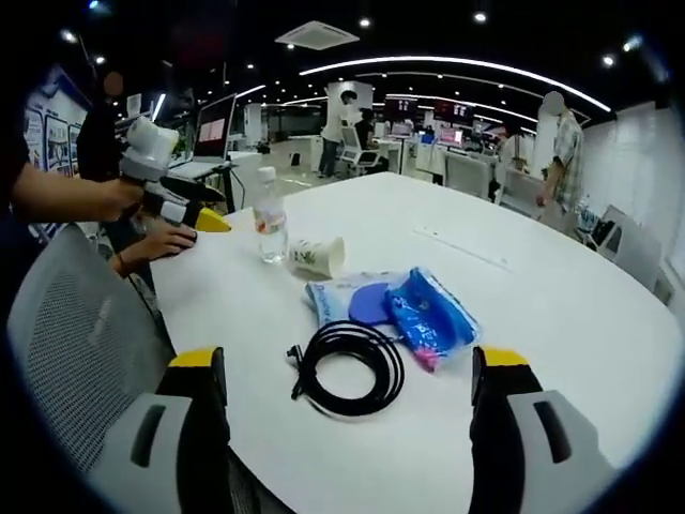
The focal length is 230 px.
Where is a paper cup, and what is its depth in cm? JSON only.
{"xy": [319, 257], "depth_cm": 36.3}
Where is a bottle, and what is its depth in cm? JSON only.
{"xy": [270, 214], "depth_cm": 37.2}
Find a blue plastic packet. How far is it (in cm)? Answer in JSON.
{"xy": [431, 320], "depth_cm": 28.0}
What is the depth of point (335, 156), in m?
3.69
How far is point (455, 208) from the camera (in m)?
0.78
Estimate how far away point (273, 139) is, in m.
5.18
